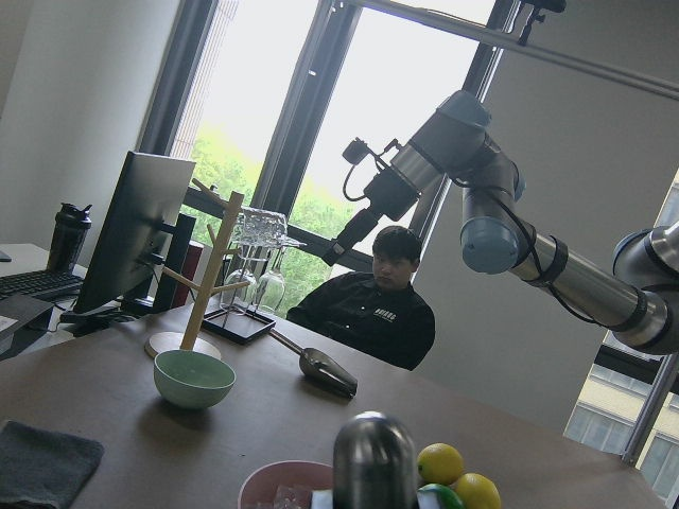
the green bowl @ x=196, y=375 measured width: 132mm
distance between the cup @ x=74, y=222 and the green bowl @ x=196, y=375: 841mm
